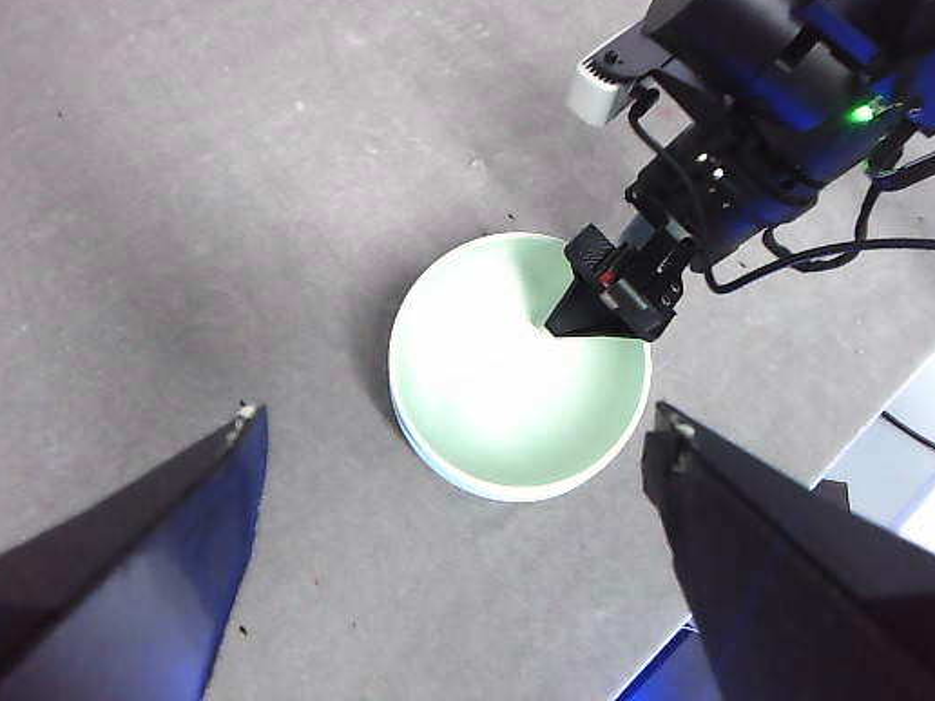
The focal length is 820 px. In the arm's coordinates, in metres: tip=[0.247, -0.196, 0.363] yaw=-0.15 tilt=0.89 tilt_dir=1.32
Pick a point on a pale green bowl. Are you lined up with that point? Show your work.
Pale green bowl: at (511, 410)
Spot straight below the gripper: (384, 652)
Offset right in the image ≈ 0.070 m
Offset up in the image ≈ 0.127 m
Image right, in the arm's axes = (cos(yaw), sin(yaw)) = (cos(-0.15), sin(-0.15)) = (0.989, -0.149)
Image up, in the arm's axes = (-sin(yaw), cos(yaw)) = (0.149, 0.989)
Move = offset right × image right + offset up × image up = 0.070 × (0.989, -0.149) + 0.127 × (0.149, 0.989) = (0.088, 0.115) m
Goal = tip + move = (0.247, -0.196) + (0.088, 0.115) = (0.335, -0.081) m
Length of the move = √(0.088² + 0.115²) = 0.145 m
Lined up (within 0.02 m)? 0.145 ≥ 0.02, so no
